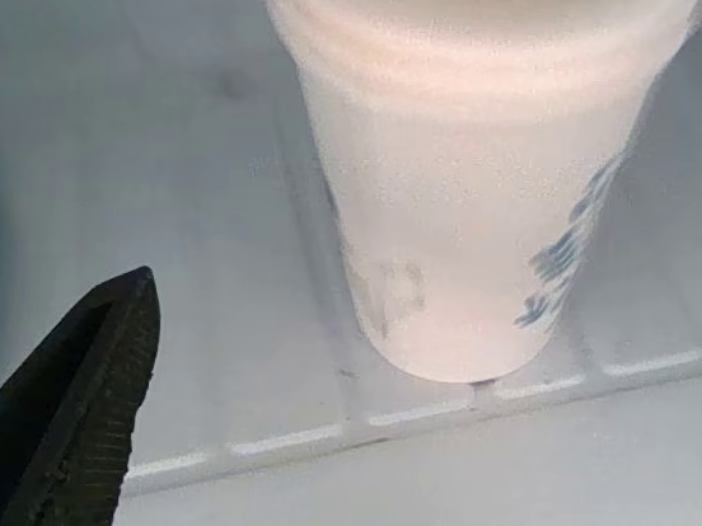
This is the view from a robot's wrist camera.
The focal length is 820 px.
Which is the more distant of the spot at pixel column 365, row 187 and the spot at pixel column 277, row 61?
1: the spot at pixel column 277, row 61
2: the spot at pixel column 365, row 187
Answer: 1
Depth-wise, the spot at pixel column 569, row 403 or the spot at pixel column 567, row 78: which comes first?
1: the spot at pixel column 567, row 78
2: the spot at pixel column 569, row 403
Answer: 1
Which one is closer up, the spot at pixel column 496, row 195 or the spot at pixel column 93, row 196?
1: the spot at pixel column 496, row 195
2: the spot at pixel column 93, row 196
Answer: 1
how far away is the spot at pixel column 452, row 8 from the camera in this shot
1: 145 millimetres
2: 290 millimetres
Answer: 1
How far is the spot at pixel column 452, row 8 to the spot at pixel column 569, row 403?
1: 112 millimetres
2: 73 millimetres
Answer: 1
